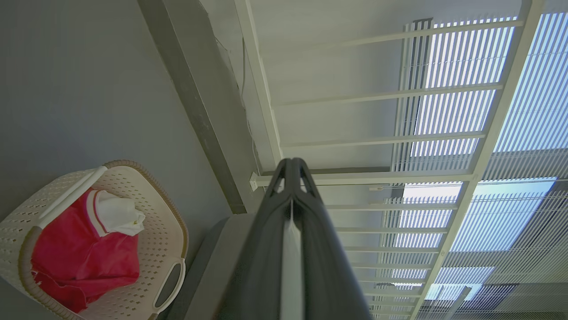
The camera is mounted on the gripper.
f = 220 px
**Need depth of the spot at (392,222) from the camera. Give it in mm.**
1148

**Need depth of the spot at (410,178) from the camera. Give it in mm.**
935

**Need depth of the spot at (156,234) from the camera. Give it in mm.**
484

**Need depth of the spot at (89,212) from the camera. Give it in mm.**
346

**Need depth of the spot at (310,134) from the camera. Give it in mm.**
1138

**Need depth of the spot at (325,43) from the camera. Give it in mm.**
842

